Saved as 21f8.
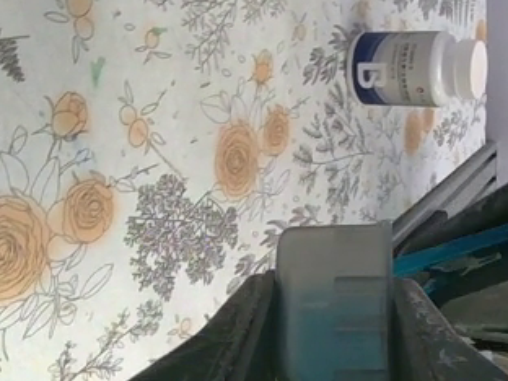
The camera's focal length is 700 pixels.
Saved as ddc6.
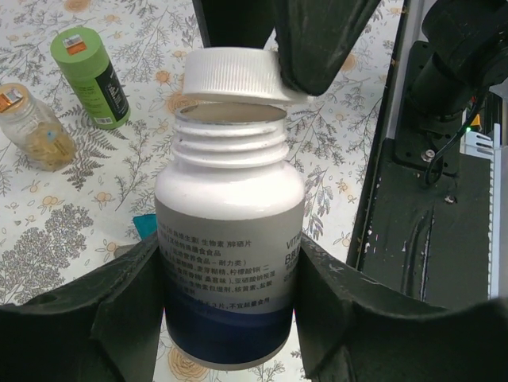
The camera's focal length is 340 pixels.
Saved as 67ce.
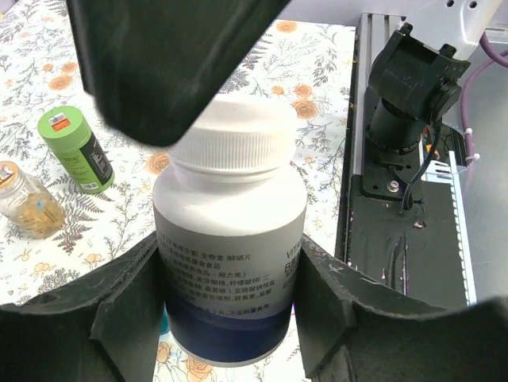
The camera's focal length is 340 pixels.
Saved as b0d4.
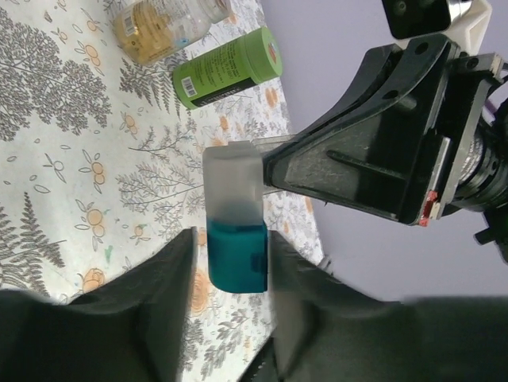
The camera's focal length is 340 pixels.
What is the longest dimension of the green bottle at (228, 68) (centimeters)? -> 11.4
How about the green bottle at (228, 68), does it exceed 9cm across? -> No.
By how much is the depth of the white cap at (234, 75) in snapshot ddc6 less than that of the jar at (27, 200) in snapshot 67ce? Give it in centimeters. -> 27.9
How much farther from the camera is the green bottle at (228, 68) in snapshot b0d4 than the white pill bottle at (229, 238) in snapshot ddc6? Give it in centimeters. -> 24.0
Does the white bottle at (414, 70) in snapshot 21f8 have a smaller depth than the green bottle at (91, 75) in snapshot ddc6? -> No.
